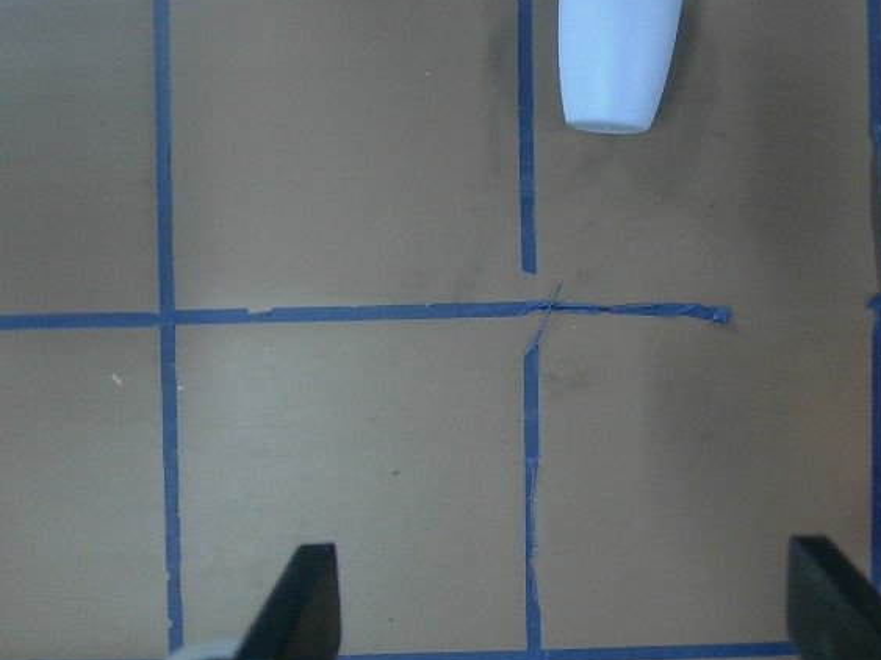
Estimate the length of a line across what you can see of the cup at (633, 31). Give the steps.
Physical size ≈ 6.8 cm
Endpoints: (559, 28), (674, 33)
Size in the image = √((674 - 559)² + (33 - 28)²) = 115 px
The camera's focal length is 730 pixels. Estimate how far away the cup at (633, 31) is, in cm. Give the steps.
Depth = focal length · physical size / size in the image = 730 · 6.8 / 115 = 43.2 cm
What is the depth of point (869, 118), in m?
0.488
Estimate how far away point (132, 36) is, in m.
0.480
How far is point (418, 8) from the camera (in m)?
0.482
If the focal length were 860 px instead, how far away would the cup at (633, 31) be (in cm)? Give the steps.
Depth = focal length · physical size / size in the image = 860 · 6.8 / 115 = 50.9 cm
